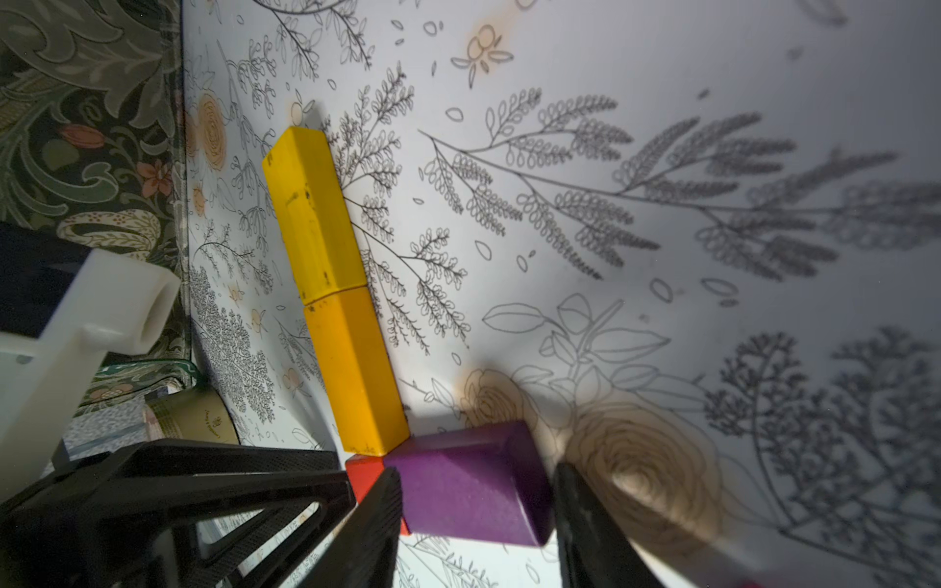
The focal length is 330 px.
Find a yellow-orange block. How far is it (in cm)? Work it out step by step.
Location: (341, 315)
Edges: (334, 294), (381, 456)
Apparent size = √((381 - 334)² + (456 - 294)²) = 169 px
Physical size ≈ 6.0 cm
Depth = focal length · physical size / apparent size = 330 · 6.0 / 169 = 11.7 cm
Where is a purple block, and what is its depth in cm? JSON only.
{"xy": [475, 482], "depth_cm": 9.8}
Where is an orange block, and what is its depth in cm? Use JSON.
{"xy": [364, 466], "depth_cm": 13.1}
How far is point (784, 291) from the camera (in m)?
0.062
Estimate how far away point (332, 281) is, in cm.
12.3
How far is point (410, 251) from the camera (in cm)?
11.7
